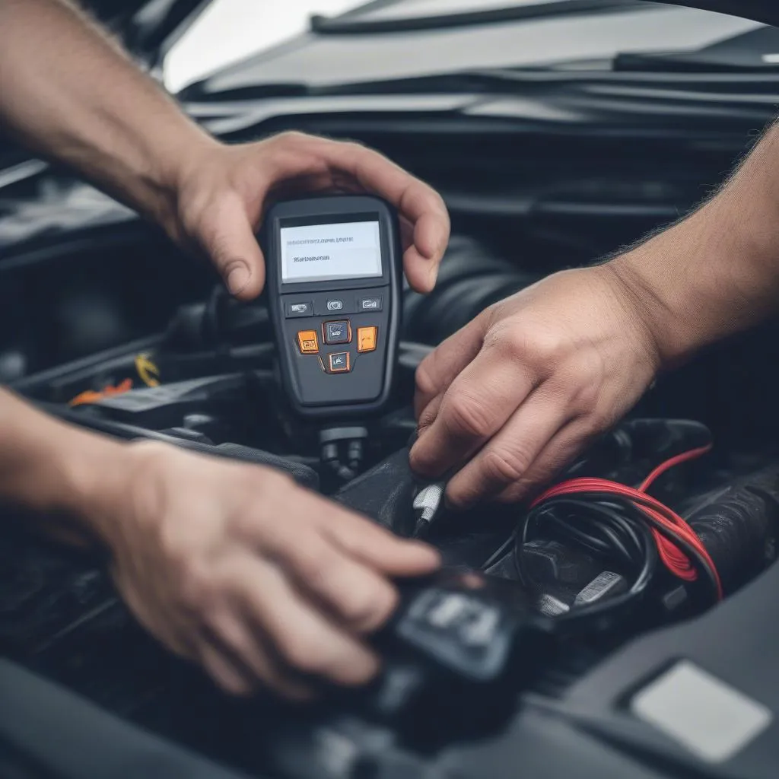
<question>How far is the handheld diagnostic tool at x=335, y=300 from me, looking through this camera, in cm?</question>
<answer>92.2 cm</answer>
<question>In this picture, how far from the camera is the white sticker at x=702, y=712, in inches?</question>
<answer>22.6 in</answer>
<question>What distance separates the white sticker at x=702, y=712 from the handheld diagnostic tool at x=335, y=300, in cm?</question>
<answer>42.8 cm</answer>
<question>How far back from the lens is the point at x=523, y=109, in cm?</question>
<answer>108.7 cm</answer>
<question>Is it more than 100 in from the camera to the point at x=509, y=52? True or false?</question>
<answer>False</answer>
